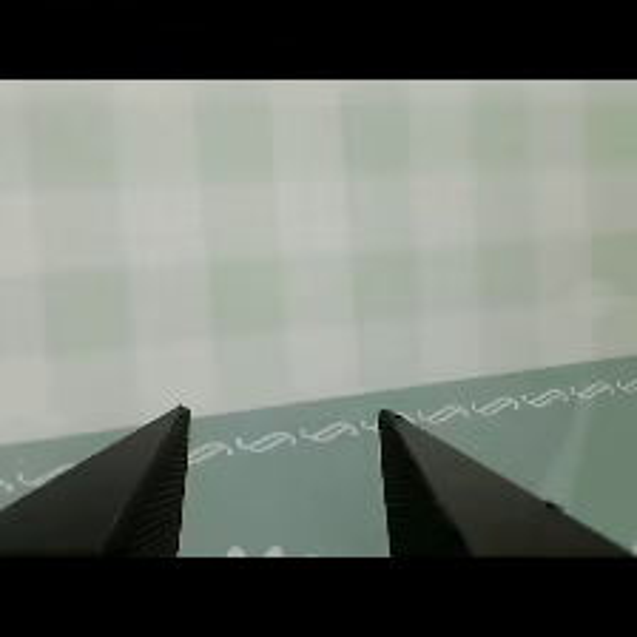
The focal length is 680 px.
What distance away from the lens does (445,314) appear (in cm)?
39.2

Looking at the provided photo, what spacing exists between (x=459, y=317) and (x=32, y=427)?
0.24 meters

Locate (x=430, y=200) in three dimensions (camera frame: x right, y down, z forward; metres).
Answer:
(0.075, -0.073, 0.384)

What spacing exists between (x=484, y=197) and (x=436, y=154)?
1.54 inches

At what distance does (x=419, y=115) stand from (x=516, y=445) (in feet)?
0.67

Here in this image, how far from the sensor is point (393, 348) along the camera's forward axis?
383 millimetres

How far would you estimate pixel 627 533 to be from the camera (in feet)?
1.45

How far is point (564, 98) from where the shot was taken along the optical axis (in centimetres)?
40.8

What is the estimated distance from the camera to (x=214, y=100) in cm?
34.2

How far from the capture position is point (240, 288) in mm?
352

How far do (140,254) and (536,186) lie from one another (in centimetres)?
23.5

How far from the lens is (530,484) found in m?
0.42

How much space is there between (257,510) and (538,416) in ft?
0.60

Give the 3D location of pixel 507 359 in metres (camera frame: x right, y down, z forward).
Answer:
(0.126, 0.018, 0.408)

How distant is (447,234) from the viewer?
15.32 inches

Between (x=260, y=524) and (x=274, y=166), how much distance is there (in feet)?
0.62

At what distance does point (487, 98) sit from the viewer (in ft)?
1.28

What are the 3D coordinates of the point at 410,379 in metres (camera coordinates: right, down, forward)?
(0.065, 0.029, 0.387)
